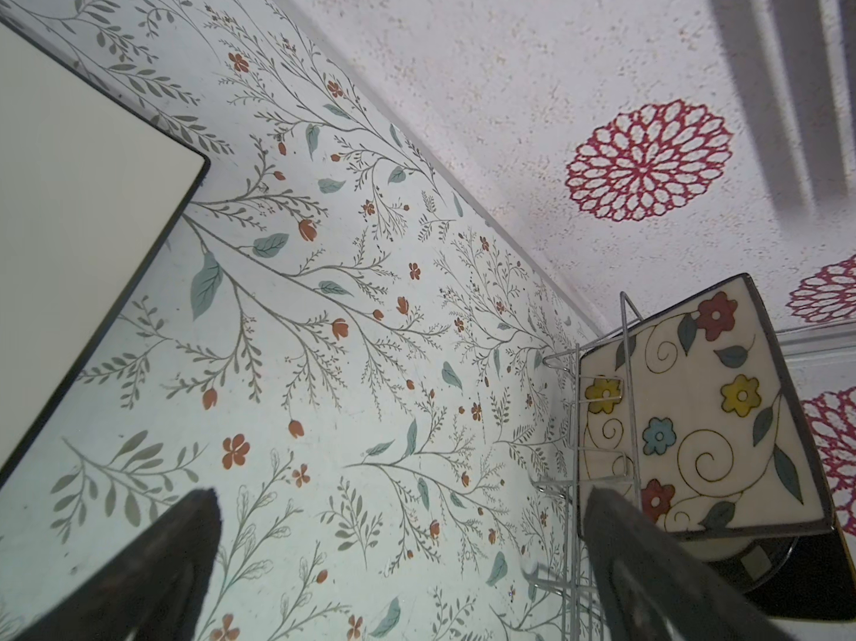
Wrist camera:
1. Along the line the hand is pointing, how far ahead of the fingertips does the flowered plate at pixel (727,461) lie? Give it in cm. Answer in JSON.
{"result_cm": 15.7}
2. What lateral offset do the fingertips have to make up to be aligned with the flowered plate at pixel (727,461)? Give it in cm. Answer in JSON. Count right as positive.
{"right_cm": 26.1}
